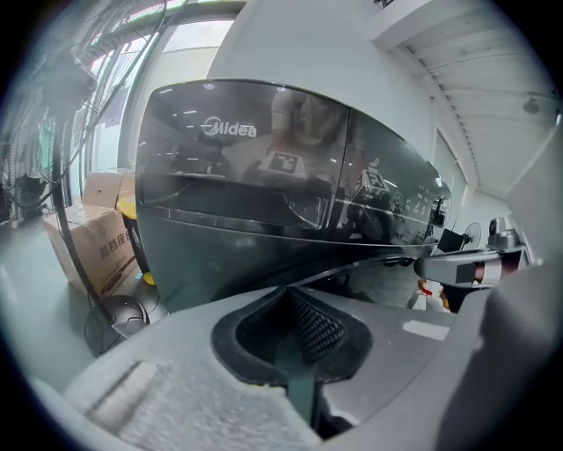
Tell me if the spot at pixel x=381, y=231 is farther away than the spot at pixel x=284, y=182.
Answer: Yep
Guess how far the spot at pixel x=248, y=275 is from the lens. No need to be exact.
Answer: 14 cm
Can you see whether the spot at pixel x=259, y=265 or the spot at pixel x=204, y=206 is farther from the camera?
Answer: The spot at pixel x=259, y=265
How far apart are the spot at pixel x=381, y=231 and the spot at pixel x=204, y=206 in real space, point to point? No need to be exact.
Answer: 19 cm
camera to the spot at pixel x=229, y=200 distance pls
No need to be exact.
Answer: 11 cm
